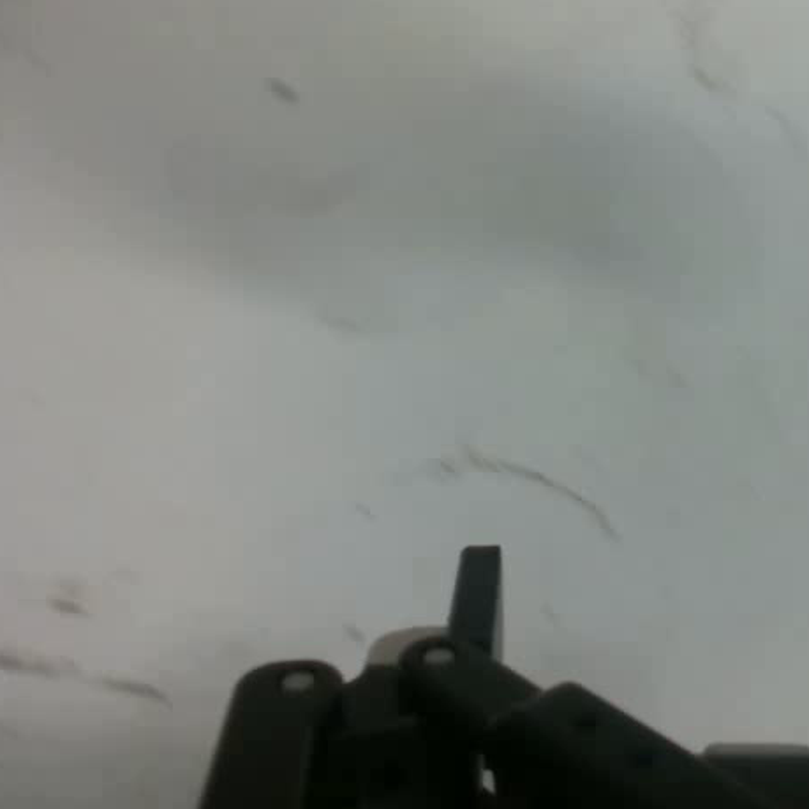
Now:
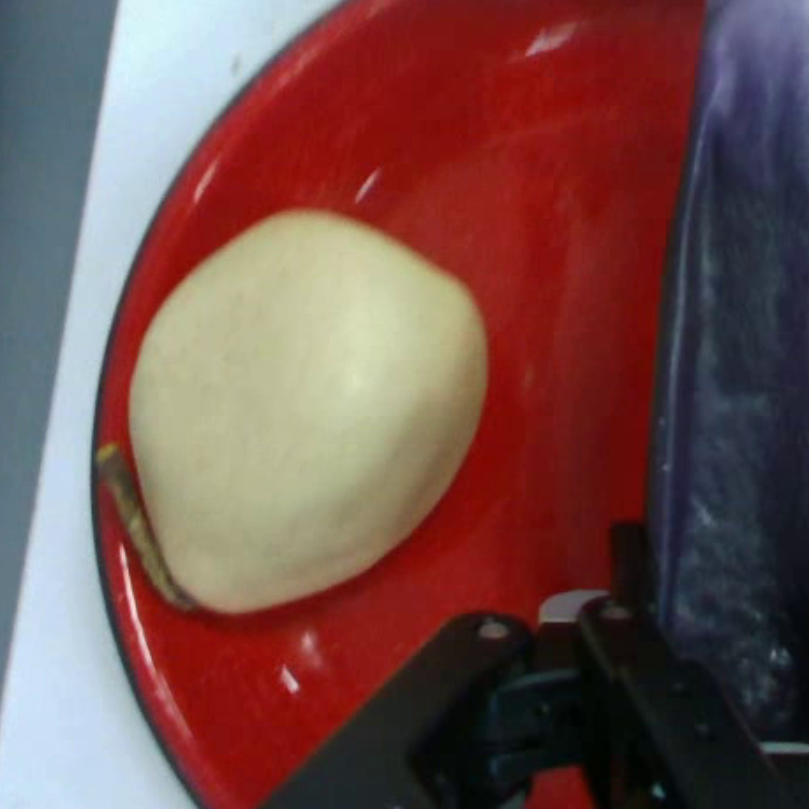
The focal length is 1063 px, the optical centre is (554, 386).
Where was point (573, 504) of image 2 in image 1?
out of view
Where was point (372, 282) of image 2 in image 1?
out of view
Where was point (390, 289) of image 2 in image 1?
out of view
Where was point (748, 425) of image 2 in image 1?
out of view
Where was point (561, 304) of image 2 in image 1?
out of view
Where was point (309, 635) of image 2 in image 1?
out of view
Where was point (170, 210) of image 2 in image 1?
out of view
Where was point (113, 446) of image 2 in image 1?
out of view
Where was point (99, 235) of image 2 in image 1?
out of view
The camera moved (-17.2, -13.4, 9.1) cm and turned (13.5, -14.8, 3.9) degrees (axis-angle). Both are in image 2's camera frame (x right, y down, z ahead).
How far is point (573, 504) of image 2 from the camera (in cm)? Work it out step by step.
Same point in image 1: out of view, so can't triangulate
Depth by eye ≈ 26.5 cm
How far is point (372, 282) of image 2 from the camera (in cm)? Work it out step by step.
Same point in image 1: out of view, so can't triangulate
Depth by eye ≈ 22.7 cm
